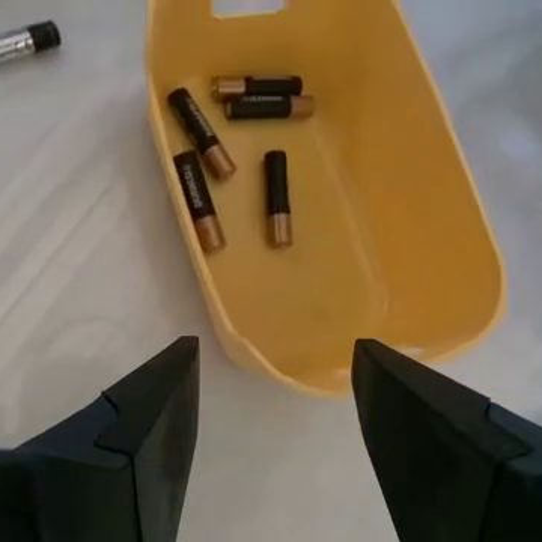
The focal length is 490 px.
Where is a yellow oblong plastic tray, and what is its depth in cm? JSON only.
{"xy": [386, 276], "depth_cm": 22.3}
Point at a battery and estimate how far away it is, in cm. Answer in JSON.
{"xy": [18, 44], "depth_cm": 19.7}
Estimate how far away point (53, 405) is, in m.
0.179
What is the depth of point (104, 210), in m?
0.200
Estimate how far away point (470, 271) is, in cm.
18.3
